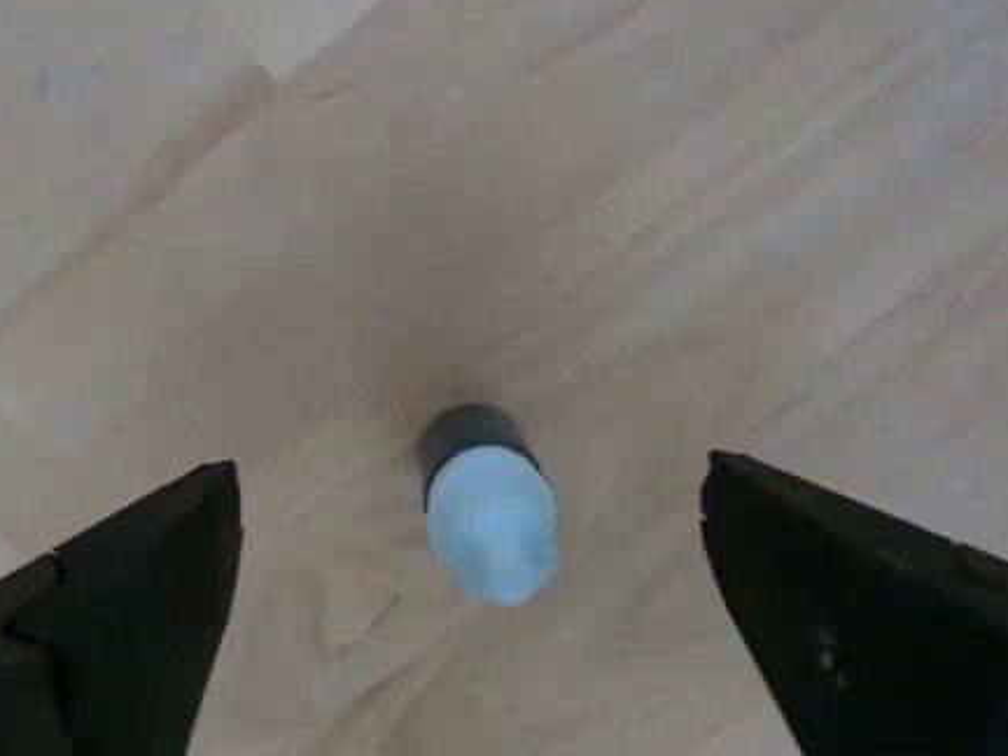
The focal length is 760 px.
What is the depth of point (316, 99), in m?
0.129
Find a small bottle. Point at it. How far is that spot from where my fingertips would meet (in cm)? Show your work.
Where the fingertips would meet: at (465, 475), depth ≈ 11.0 cm
Small bottle: at (491, 500), depth ≈ 10.7 cm
Ahead = object depth − fingertip depth = 10.7 − 11.0 = -0.3 cm
Right of the fingertips ≈ 0.3 cm
Down from the fingertips ≈ 0.3 cm
Distance = √(ahead² + right² + down²) = √((-0.3)² + 0.3² + 0.3²) = 0.5 cm
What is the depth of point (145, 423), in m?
0.137
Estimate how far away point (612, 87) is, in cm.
12.9
